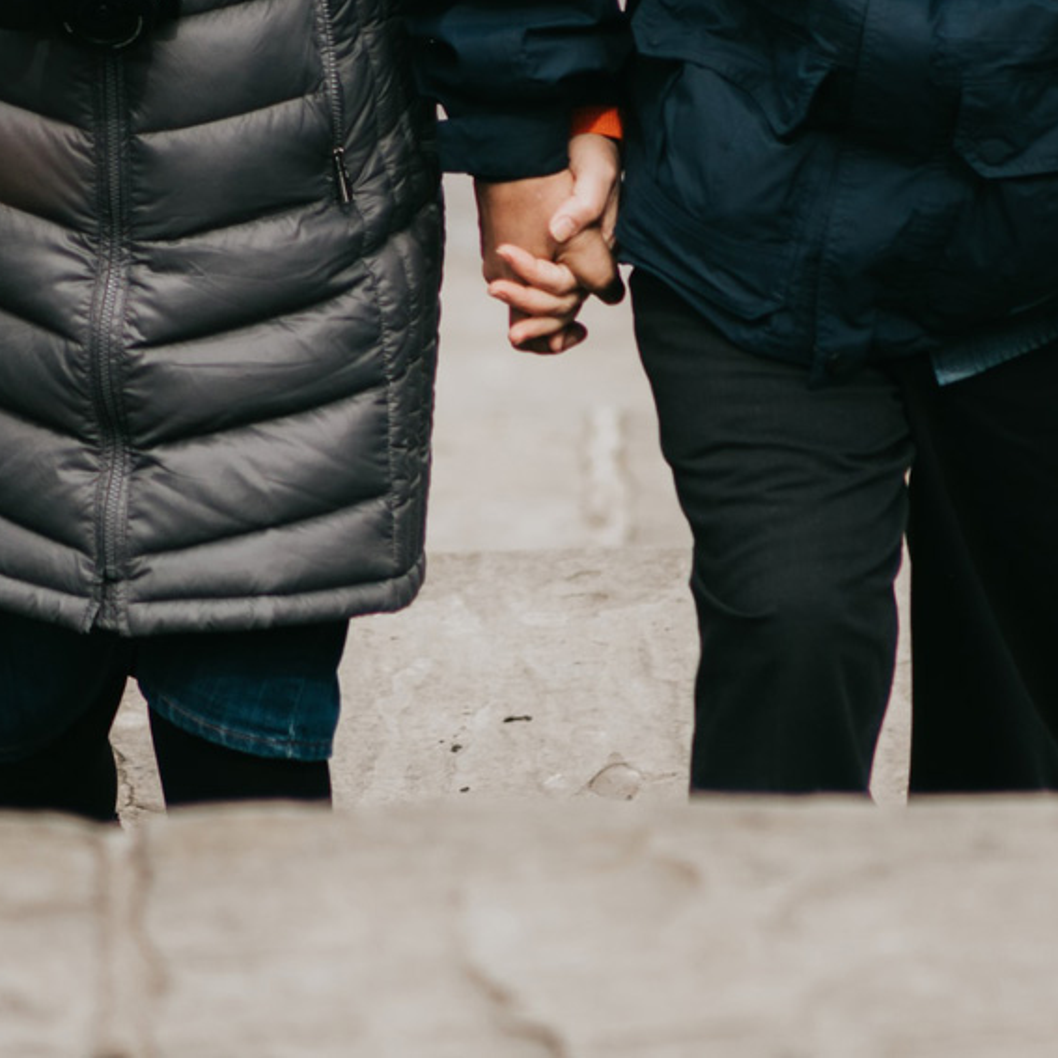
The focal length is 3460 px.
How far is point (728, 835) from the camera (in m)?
1.630
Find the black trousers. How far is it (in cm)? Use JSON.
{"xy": [976, 519], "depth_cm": 225.6}
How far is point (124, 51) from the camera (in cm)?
207.3
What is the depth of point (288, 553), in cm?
216.2
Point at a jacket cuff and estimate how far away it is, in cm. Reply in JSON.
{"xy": [506, 144], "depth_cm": 218.4}
